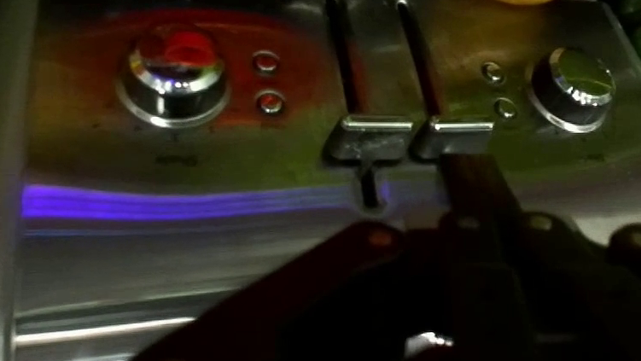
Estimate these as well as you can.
nearest to cam (the spot at <199, 272>|the spot at <323, 55>): The spot at <199, 272>.
nearest to cam (the spot at <57, 293>|the spot at <578, 221>): The spot at <57, 293>.
nearest to cam (the spot at <498, 120>|the spot at <52, 137>): The spot at <52, 137>.
lens-to-spot at <203, 113> distance: 22 cm.
d(the spot at <199, 272>, the spot at <52, 137>): 6 cm.
measured distance the spot at <57, 293> to the spot at <203, 113>: 7 cm.
